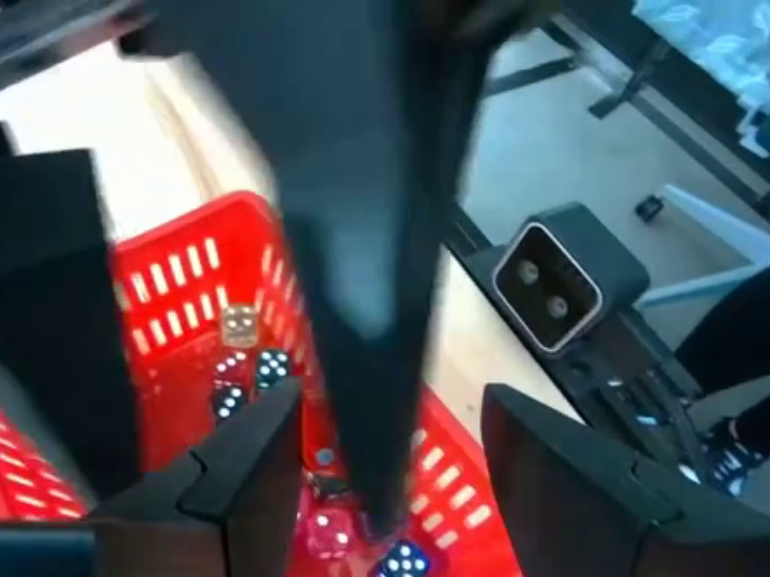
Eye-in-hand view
The side offset from the fingertips to the pink die seen at (x=329, y=523) works out to fifteen millimetres left.
Centering the tool tip on the red die seen at (x=232, y=367) calls for a sideways translation of fifty-two millimetres left.
The in-plane displacement between the gripper axis and the red basket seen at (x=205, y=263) amounts to sixty-one millimetres left and three millimetres up.
